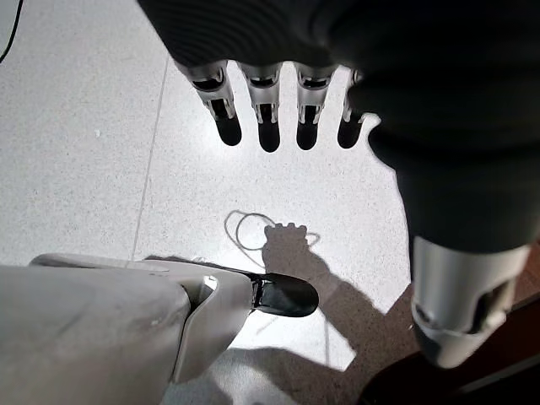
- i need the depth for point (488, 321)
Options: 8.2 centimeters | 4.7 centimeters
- 8.2 centimeters
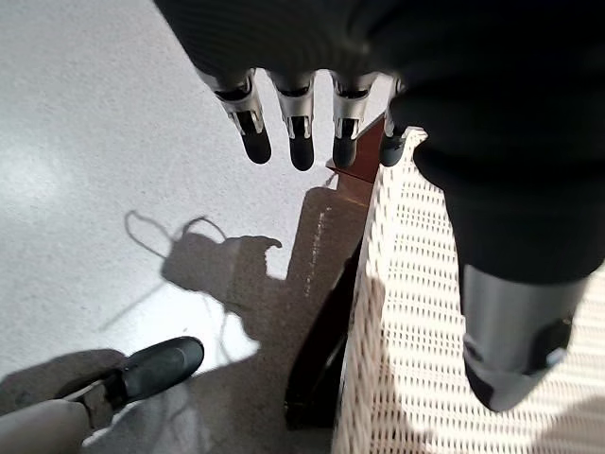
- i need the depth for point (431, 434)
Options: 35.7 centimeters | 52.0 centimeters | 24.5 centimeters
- 24.5 centimeters
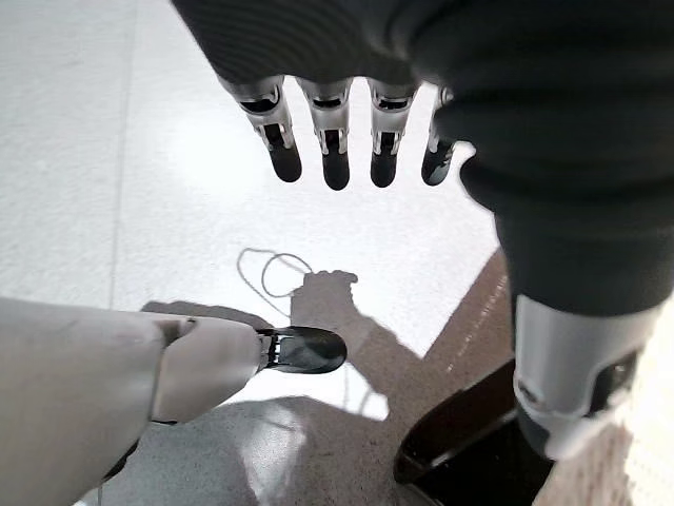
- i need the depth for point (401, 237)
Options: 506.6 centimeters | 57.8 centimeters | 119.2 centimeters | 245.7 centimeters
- 57.8 centimeters
